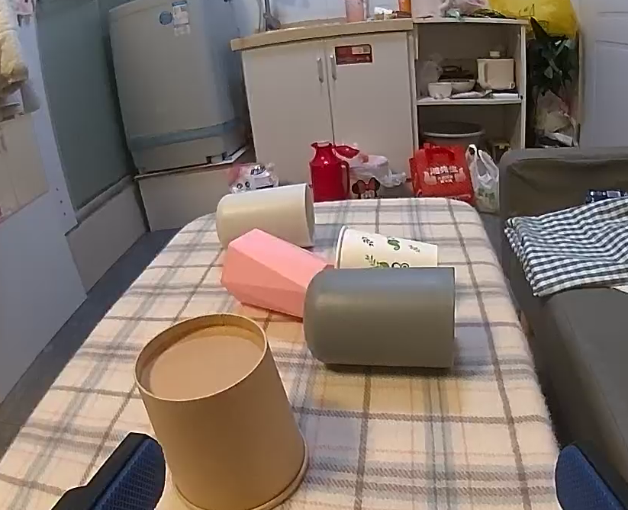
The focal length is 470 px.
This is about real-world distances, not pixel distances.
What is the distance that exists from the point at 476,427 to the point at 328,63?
1.800 metres

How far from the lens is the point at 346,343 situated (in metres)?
0.312

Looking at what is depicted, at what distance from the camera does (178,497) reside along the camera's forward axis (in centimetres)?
24.7

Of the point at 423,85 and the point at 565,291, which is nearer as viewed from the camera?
the point at 565,291

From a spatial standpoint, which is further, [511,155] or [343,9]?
[343,9]

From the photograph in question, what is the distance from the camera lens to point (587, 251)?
807mm

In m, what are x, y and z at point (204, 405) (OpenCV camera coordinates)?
(-0.051, 0.067, 0.203)

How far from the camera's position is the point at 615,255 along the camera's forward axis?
30.17 inches

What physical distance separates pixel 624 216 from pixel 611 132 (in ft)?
3.346

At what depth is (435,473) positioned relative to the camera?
23.9cm

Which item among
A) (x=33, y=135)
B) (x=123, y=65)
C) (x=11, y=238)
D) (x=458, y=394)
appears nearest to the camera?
(x=458, y=394)

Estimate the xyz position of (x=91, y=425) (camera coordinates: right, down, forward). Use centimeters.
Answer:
(-17.1, 12.2, 31.0)

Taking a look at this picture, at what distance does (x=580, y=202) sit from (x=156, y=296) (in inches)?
37.91

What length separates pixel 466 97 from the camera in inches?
73.66

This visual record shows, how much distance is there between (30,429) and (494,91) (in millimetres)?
2073

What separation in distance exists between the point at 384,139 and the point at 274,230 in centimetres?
154.2

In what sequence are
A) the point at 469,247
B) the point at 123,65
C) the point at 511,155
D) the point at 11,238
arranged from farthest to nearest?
the point at 123,65 > the point at 11,238 > the point at 511,155 > the point at 469,247

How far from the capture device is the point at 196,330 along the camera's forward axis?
264 millimetres

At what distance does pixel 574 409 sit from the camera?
0.589m

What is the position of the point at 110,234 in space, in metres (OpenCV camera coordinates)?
(-0.867, -0.102, 1.872)

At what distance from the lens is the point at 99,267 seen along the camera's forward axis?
177.6cm

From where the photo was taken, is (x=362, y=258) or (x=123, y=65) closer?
(x=362, y=258)

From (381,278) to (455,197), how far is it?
1.603 meters
